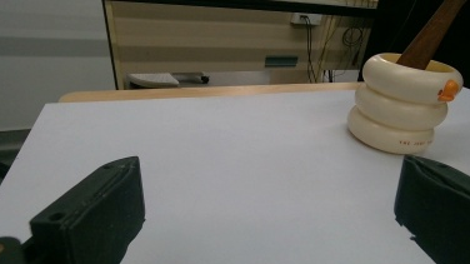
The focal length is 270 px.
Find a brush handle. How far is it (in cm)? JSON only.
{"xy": [428, 34], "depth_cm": 30.2}
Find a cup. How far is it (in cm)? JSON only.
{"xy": [399, 106], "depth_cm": 29.5}
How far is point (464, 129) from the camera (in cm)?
40.8
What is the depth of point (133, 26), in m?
1.223
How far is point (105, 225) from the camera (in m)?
0.069
